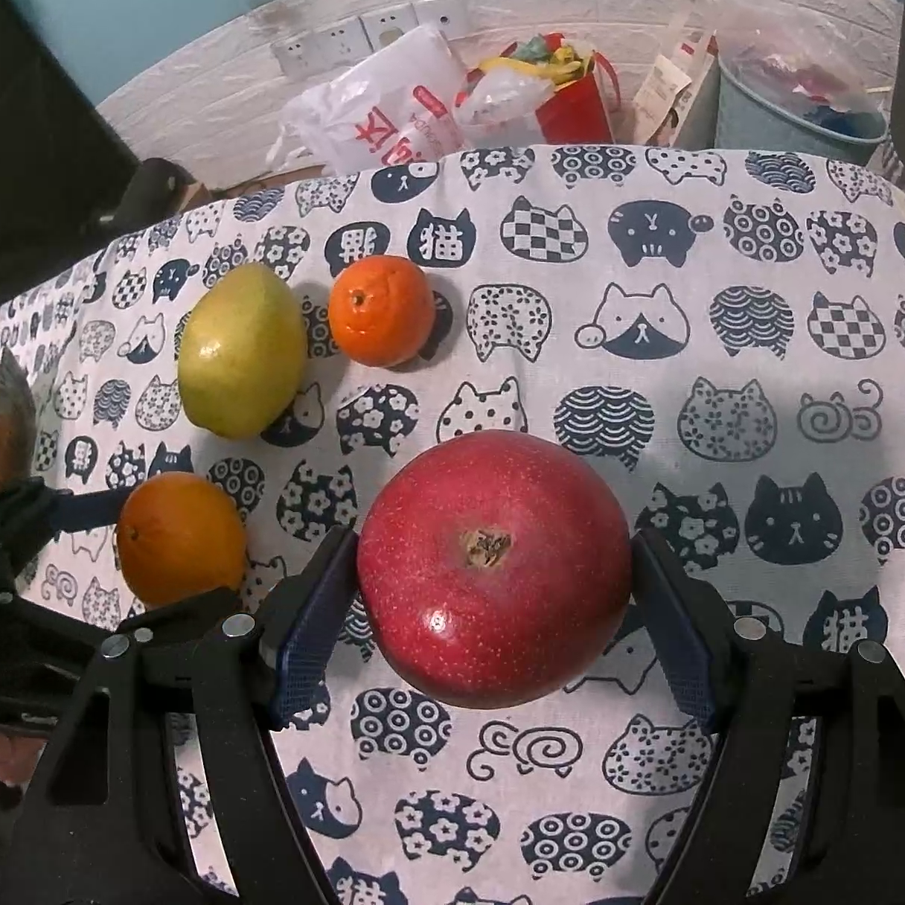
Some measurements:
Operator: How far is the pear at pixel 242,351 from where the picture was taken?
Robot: 17 cm.
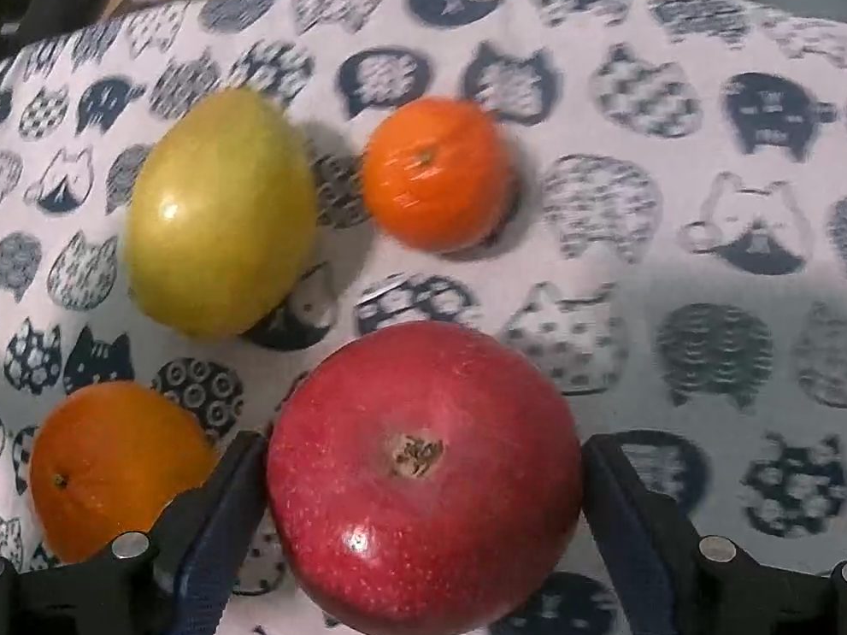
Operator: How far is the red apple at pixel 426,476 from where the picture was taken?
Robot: 9 cm.
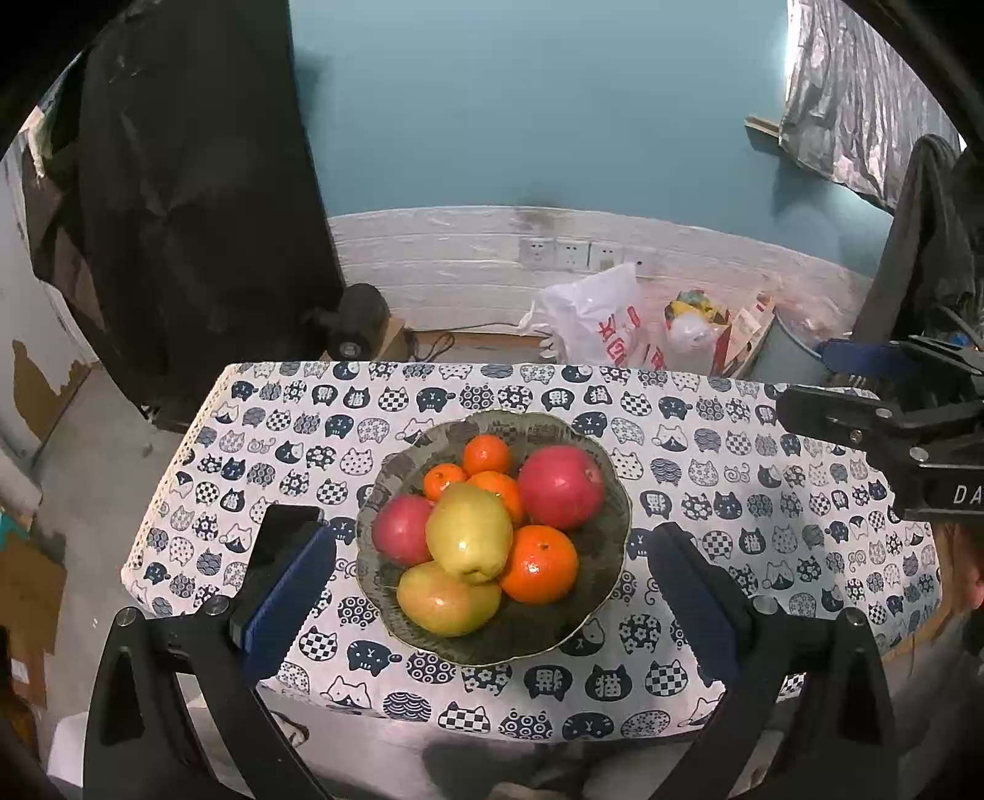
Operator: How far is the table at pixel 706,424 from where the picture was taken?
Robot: 42 cm.
